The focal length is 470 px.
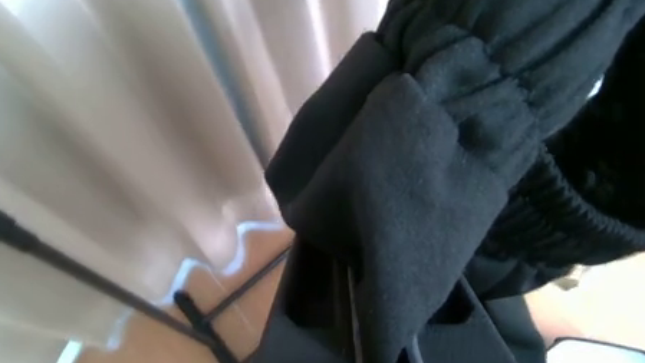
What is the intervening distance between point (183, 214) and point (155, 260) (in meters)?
0.208

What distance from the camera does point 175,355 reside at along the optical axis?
1248 mm

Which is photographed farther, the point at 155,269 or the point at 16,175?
the point at 155,269

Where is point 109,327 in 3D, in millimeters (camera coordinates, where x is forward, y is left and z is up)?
(1263, 580, -401)

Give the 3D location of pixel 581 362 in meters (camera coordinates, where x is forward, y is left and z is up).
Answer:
(0.877, -0.496, -0.348)

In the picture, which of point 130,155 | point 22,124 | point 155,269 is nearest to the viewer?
point 22,124

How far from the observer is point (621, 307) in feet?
3.768

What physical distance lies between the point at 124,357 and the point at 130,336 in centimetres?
5.9

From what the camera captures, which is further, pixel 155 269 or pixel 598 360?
pixel 155 269

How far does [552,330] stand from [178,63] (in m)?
1.048

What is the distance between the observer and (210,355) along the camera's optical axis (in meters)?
1.234

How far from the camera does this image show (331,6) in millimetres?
1045

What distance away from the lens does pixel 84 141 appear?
0.836 m

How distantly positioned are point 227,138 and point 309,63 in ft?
0.799

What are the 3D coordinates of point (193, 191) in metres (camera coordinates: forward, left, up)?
(1.122, 0.307, -0.025)

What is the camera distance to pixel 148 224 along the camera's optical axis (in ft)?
3.694

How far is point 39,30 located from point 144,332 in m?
0.897

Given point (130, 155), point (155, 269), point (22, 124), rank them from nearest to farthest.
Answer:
point (22, 124)
point (130, 155)
point (155, 269)

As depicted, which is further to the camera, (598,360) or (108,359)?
(108,359)

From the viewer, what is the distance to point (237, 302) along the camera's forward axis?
1299 millimetres

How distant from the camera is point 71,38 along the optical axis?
70.7 centimetres

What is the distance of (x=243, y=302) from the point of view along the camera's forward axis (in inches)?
51.04

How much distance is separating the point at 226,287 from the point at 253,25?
0.736m
